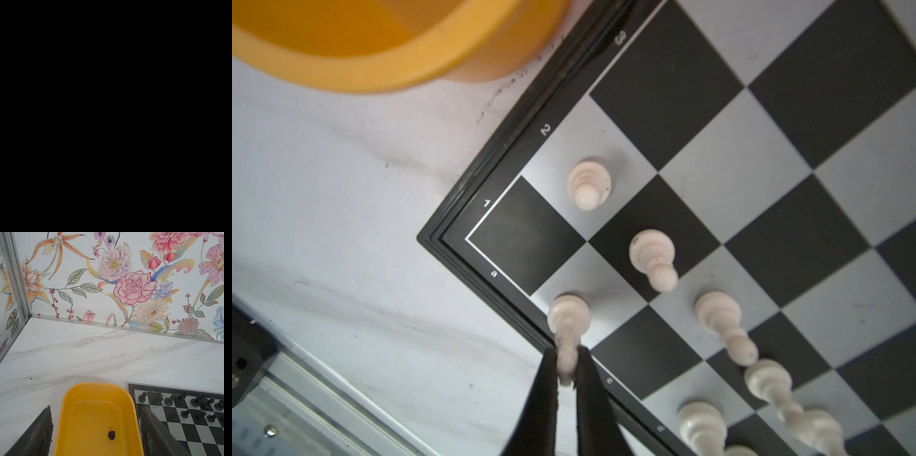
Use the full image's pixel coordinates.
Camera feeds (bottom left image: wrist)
Operator check: the yellow tray located at column 69, row 409 left or right of TCP?
left
How far in front of the tool tip does the yellow tray located at column 69, row 409 sit along the gripper's pointing direction, ignoring sideways offset (millimetres)?
174
